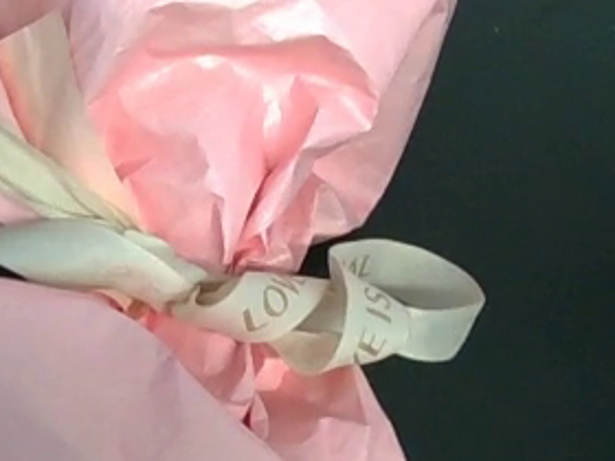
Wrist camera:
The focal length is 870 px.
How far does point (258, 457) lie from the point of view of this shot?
198 mm
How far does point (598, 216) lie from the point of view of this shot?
409 mm
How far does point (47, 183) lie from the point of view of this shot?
244 mm
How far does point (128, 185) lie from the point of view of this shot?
258 mm
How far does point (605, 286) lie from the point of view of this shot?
387 mm
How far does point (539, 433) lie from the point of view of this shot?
336 mm
